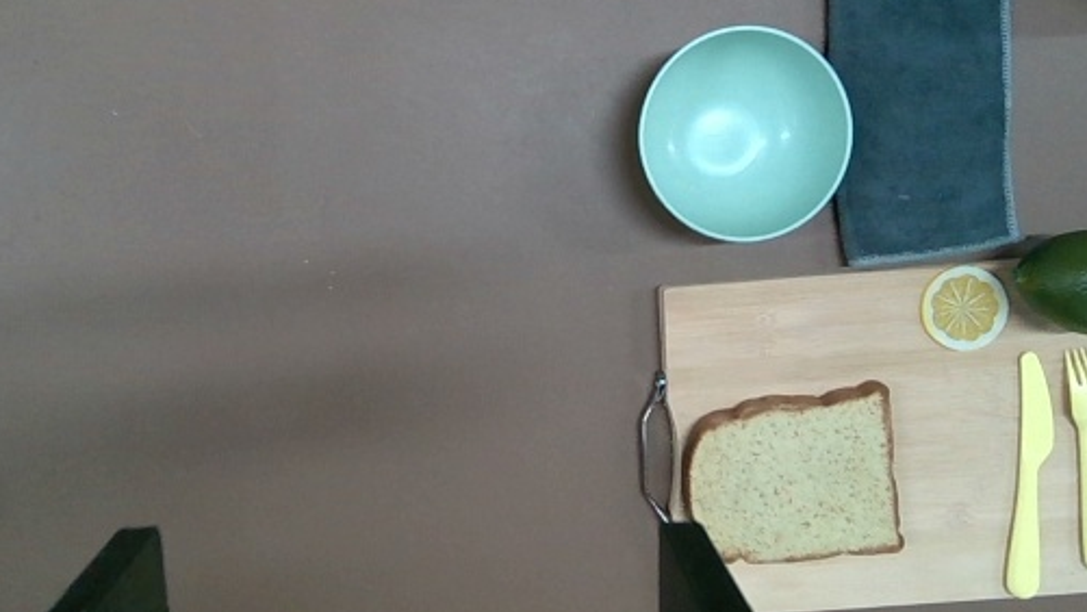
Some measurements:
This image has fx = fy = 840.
Side to side, the width of the lemon slice is about 0.060 metres.
In this image, the depth of the yellow plastic knife is roughly 0.572 metres.
